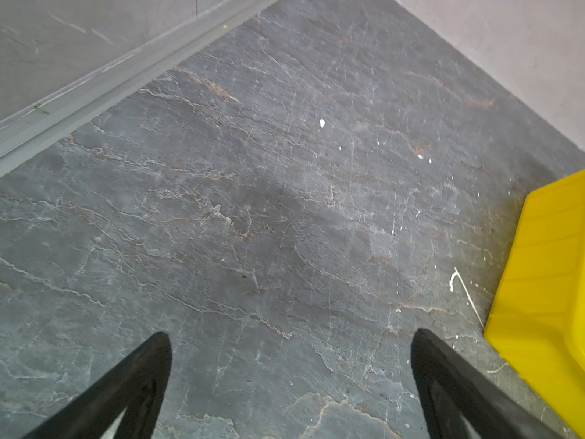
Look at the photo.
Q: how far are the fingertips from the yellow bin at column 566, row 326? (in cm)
22.0 centimeters
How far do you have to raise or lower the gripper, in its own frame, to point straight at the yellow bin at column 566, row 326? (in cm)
6.5 centimeters down
